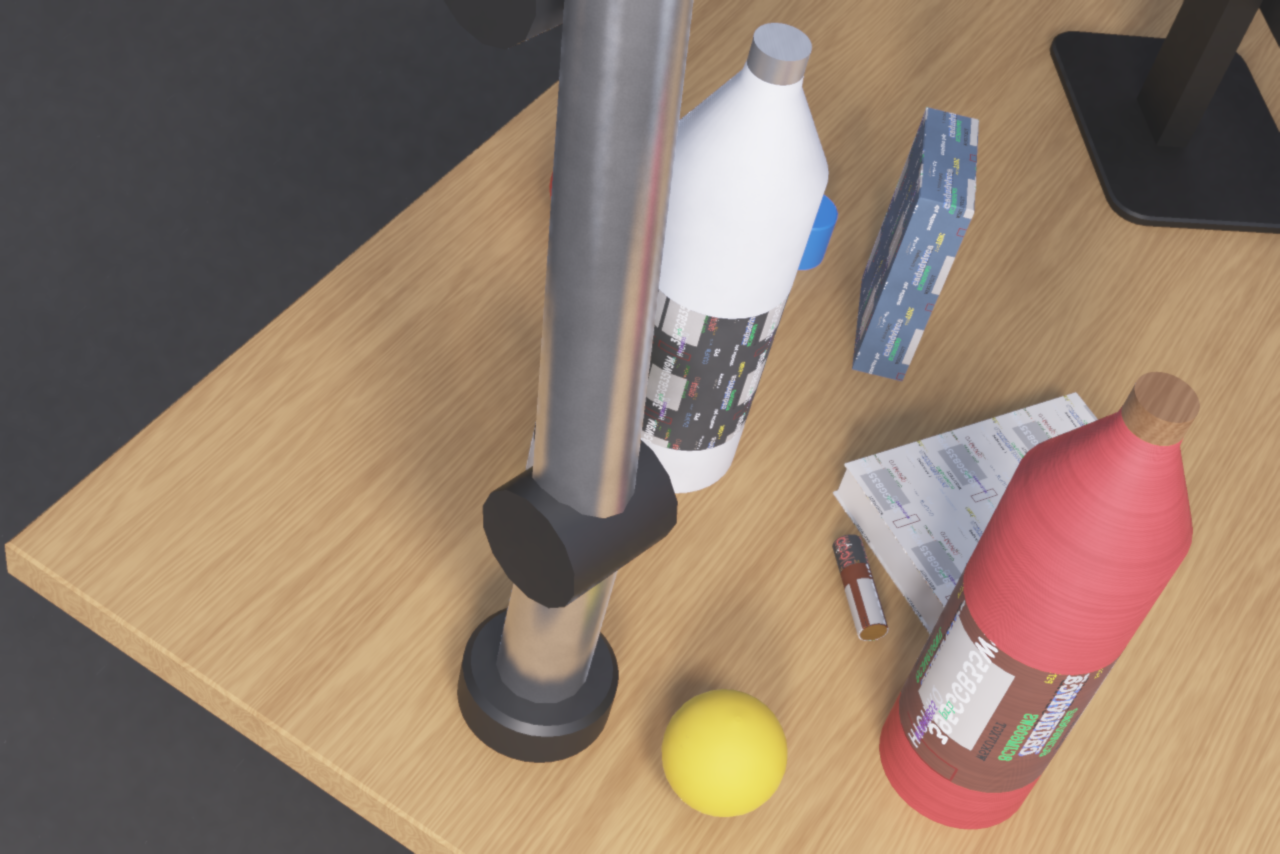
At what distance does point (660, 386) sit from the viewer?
1.098 meters

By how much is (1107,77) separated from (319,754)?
2.832 ft

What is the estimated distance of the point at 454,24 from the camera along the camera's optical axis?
7.813 feet

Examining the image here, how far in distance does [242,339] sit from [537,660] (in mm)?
1085

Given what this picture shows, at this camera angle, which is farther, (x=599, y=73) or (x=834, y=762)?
(x=834, y=762)

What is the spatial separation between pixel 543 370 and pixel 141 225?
1.324 metres

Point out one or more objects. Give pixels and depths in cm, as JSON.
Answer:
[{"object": "bottle", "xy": [730, 254], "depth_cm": 101.2}, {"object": "battery", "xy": [860, 588], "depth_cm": 111.9}]

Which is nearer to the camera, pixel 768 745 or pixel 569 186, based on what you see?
pixel 569 186

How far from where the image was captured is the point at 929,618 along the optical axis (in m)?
1.128

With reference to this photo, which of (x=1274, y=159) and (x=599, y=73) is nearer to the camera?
(x=599, y=73)

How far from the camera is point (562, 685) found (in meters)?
0.997

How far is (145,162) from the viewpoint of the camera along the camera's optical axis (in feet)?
6.970

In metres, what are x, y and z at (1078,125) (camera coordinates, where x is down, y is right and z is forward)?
(-0.233, 0.338, 1.472)

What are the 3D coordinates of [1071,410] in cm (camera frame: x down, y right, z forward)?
(-1.1, 27.8, 123.1)

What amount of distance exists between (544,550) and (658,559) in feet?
0.788

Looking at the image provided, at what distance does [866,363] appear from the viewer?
1253 millimetres

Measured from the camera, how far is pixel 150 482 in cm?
109.8

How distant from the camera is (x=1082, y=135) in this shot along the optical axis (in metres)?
1.464
